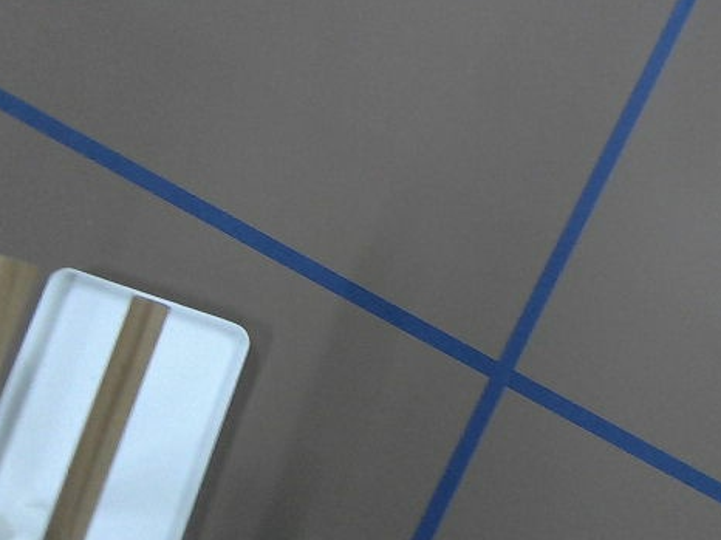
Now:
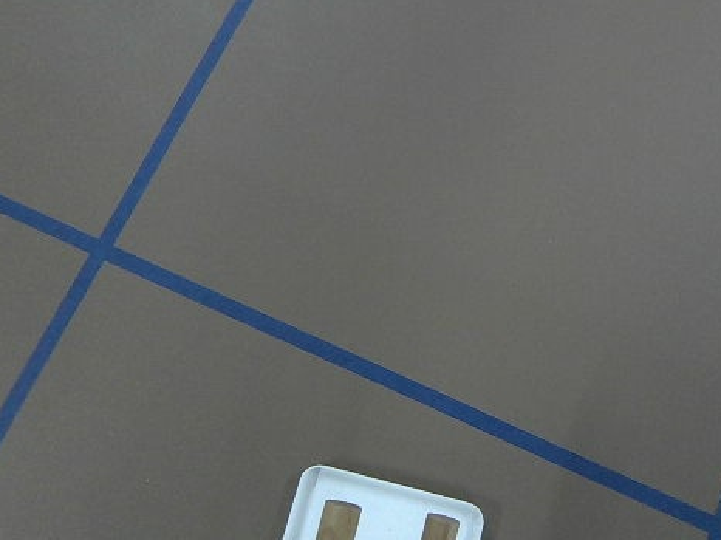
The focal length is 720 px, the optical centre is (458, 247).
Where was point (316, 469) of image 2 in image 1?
[69, 274]
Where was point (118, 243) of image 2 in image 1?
out of view
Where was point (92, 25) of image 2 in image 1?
out of view
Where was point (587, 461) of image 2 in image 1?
[370, 295]
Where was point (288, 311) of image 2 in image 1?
[61, 107]
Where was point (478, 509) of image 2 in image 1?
[245, 331]
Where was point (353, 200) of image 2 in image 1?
out of view
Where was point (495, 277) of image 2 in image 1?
[297, 96]
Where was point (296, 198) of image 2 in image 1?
out of view
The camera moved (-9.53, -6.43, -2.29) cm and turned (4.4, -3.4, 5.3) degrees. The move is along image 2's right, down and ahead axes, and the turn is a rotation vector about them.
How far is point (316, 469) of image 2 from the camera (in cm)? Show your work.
In image 1: (69, 274)
Lens distortion: small
Without the rotation = (69, 274) rotated by (-4.4, 3.4, -5.3) degrees = (126, 361)
Disparity in x = 126 - 316 = -190 px
Pixels from centre = 126 - 458 = -332 px
Depth = (focal length * move right - pixels from centre * move ahead) / disparity = (720 * (-9.53) - (-332) * (-2.29)) / (-190) = (-6861.6 - 760.28) / (-190) = -7621.88 / (-190) = 40.1 cm
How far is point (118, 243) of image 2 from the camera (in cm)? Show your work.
In image 1: out of view, so can't triangulate
Estimated depth: about 43.2 cm
